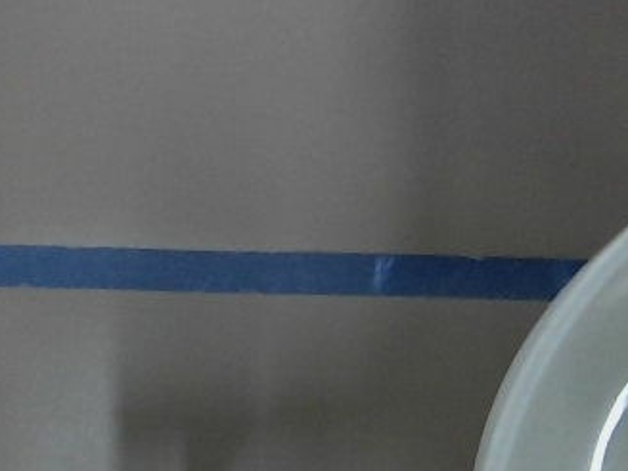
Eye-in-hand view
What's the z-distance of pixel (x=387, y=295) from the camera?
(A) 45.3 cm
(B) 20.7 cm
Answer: (B)
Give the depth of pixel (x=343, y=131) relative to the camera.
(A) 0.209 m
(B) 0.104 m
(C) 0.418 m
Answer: (A)
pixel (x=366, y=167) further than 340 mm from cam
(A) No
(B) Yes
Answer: (A)
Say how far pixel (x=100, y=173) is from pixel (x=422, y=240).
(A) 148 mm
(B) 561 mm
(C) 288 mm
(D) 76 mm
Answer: (D)
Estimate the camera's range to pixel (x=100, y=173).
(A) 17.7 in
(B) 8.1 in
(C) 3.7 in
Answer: (B)
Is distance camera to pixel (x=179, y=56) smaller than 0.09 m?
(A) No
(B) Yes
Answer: (A)
